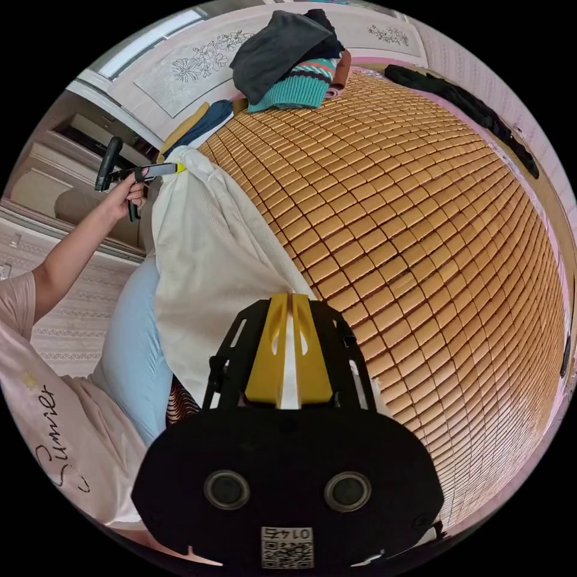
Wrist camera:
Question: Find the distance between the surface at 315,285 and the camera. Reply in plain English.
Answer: The estimated depth of the surface at 315,285 from the camera is 0.196 m.

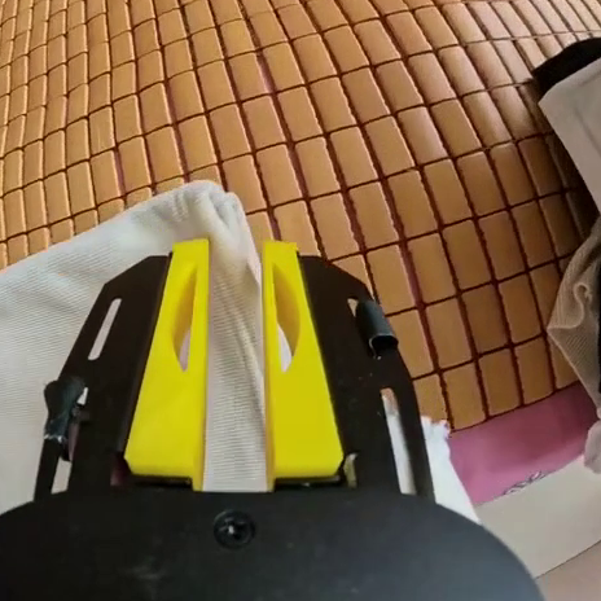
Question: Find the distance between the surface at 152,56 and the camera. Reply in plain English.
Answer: The estimated depth of the surface at 152,56 from the camera is 0.205 m.

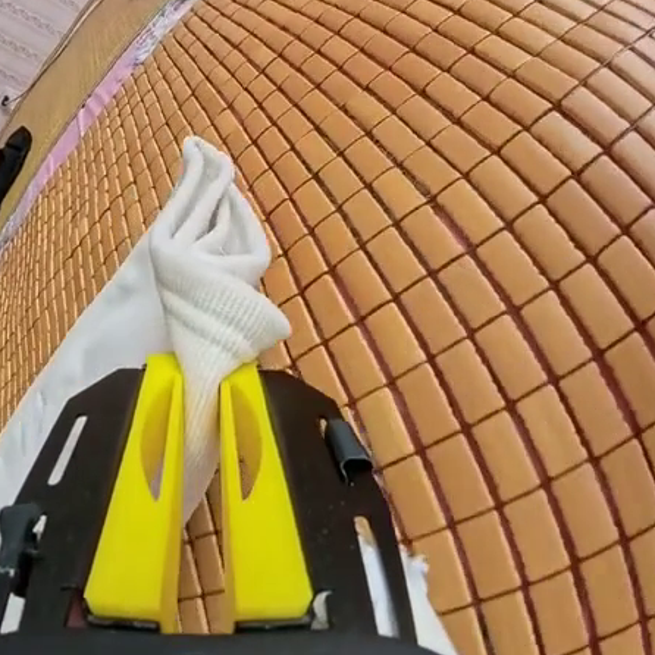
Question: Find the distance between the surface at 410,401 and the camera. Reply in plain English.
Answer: The estimated depth of the surface at 410,401 from the camera is 0.194 m.

